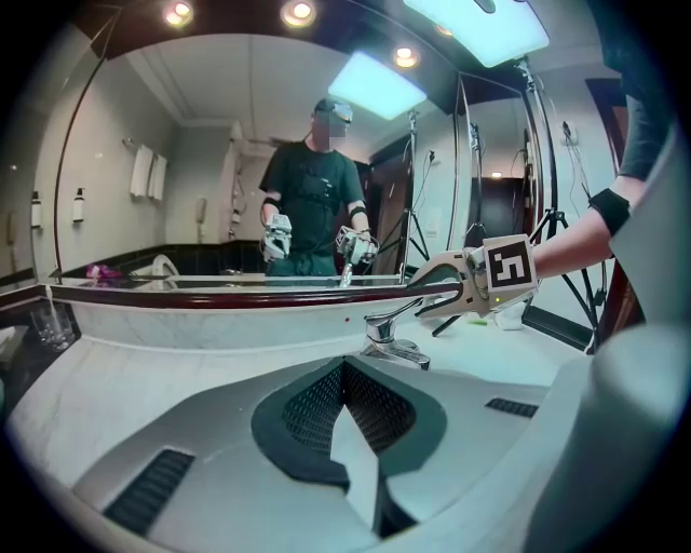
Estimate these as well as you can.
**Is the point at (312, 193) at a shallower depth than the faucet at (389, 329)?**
No

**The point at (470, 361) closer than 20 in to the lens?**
Yes

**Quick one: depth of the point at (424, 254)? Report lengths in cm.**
Roughly 84.9 cm

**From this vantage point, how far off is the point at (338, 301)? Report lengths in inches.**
Roughly 14.0 in

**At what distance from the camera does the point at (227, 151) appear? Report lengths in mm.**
Roughly 1145 mm

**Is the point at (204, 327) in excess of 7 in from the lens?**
Yes

